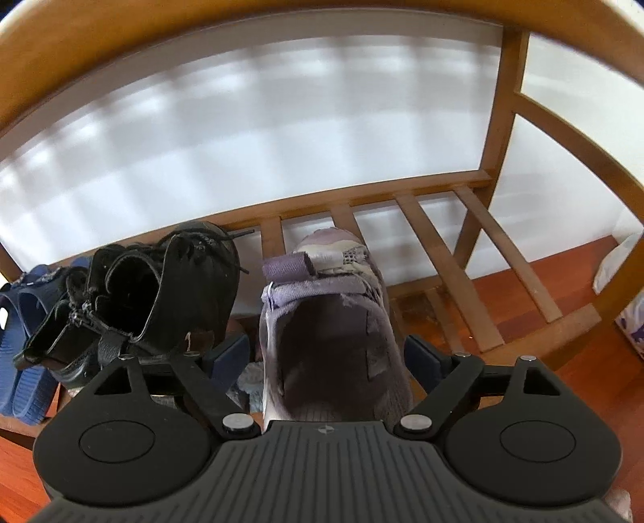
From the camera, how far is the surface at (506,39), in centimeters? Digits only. 19.1
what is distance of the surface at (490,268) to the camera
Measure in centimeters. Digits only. 49.9
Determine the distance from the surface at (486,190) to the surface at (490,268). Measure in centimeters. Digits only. 23.4
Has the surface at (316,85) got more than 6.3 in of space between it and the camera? yes
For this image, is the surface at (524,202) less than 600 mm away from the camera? yes
